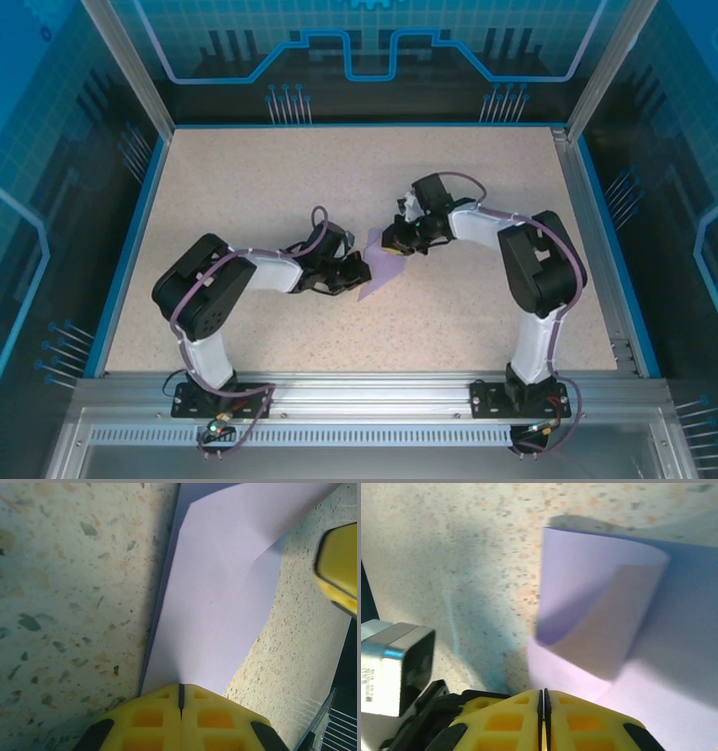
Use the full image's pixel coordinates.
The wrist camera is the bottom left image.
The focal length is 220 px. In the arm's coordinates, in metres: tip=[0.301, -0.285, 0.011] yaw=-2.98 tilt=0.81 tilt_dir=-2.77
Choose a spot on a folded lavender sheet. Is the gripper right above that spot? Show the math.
Folded lavender sheet: pixel (223, 594)
Spot straight below the gripper: (176, 693)
Error right in the picture ≈ 0.030 m
Error up in the picture ≈ 0.040 m
Picture right, in the arm's axes = (cos(yaw), sin(yaw)) = (cos(-2.98), sin(-2.98)) = (-0.987, -0.161)
Picture up, in the arm's axes = (-sin(yaw), cos(yaw)) = (0.161, -0.987)
Move = error right × picture right + error up × picture up = 0.030 × (-0.987, -0.161) + 0.040 × (0.161, -0.987) = (-0.023, -0.044) m
New position = tip + move = (0.301, -0.285) + (-0.023, -0.044) = (0.278, -0.329) m
Distance to move = √((-0.023)² + (-0.044)²) = 0.050 m
Lined up (within 0.02 m)? 0.050 ≥ 0.02, so no
